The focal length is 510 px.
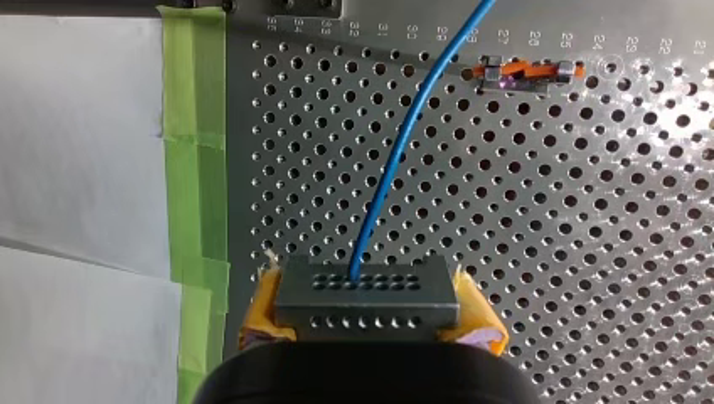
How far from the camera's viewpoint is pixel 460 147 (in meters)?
0.36

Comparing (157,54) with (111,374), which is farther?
(111,374)

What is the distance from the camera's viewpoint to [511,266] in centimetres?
37.4

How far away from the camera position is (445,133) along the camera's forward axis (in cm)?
35.8

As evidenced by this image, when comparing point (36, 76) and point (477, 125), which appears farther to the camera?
point (36, 76)

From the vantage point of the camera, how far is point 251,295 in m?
0.42

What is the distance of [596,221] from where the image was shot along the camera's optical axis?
0.35 m

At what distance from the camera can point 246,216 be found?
15.82 inches

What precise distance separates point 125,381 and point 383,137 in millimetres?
332

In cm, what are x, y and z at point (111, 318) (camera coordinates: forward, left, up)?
(45.6, 22.1, -9.2)

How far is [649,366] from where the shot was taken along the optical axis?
37.4cm

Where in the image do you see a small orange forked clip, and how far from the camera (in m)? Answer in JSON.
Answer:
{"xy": [526, 71], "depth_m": 0.189}

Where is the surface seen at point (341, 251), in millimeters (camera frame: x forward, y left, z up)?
(400, 14, -28)

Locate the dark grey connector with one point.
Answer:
(367, 292)

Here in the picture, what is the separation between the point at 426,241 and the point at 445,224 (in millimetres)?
19

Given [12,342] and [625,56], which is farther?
[12,342]

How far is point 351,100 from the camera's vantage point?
1.208ft

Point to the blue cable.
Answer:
(401, 142)

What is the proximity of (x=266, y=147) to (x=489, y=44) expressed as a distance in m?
0.17

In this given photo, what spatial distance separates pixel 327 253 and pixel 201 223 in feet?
0.35
